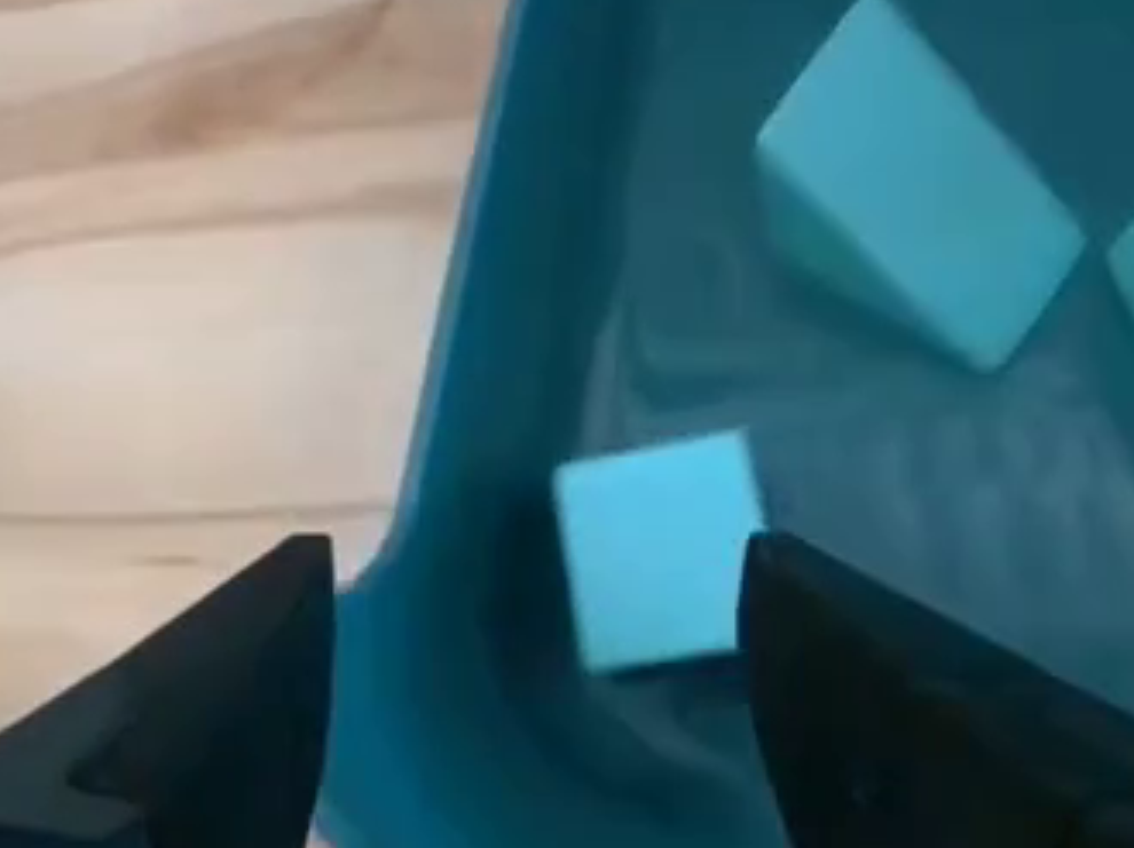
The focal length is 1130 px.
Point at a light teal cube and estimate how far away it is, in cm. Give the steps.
Position in the image: (661, 506)
Opposite edges: (647, 449), (682, 659)
Apparent span = √((682 - 647)² + (659 - 449)²) = 213 px
Physical span ≈ 3.1 cm
Depth = focal length × physical span / apparent span = 1130 × 3.1 / 213 = 16.4 cm
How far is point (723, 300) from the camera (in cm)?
19.7
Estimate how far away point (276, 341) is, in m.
0.224
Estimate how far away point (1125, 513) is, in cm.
17.0
